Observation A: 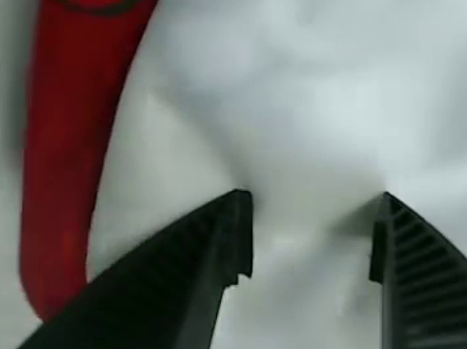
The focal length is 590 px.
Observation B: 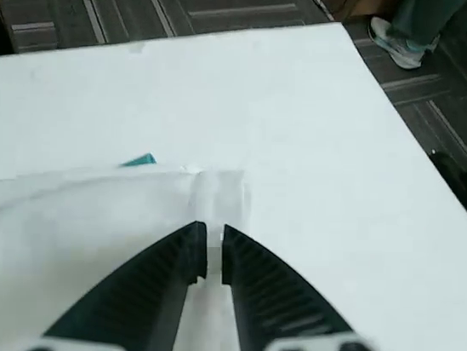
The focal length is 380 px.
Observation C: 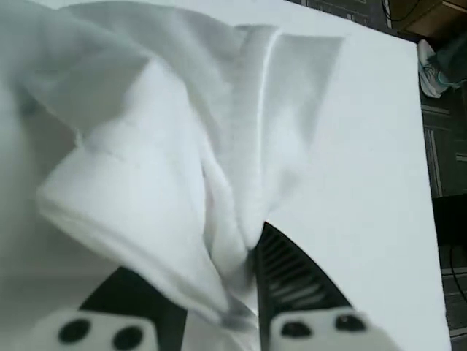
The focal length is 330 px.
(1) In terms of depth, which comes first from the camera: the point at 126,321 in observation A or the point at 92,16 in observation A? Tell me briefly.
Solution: The nearer one is the point at 126,321 in observation A.
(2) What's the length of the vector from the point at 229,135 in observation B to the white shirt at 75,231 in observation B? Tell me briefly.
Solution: ~0.144 m
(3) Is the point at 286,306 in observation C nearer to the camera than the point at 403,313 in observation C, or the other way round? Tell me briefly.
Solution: The point at 286,306 in observation C, it seems.
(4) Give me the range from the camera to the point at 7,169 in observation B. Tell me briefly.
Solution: 0.249 m or so.
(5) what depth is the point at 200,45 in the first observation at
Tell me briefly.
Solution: Close to 0.140 m.
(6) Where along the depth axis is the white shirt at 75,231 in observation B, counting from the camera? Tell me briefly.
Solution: 0.202 m from the camera.
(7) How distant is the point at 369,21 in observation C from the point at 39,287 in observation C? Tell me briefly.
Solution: Around 1.601 m.
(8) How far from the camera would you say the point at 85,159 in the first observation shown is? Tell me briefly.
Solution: The camera is 0.156 m from the point at 85,159 in the first observation shown.
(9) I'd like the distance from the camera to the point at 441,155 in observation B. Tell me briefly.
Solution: Looks like 1.383 m.
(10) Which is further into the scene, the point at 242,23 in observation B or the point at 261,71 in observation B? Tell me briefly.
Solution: It would be the point at 242,23 in observation B.
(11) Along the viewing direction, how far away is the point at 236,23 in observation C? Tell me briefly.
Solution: I'd say 0.303 m.
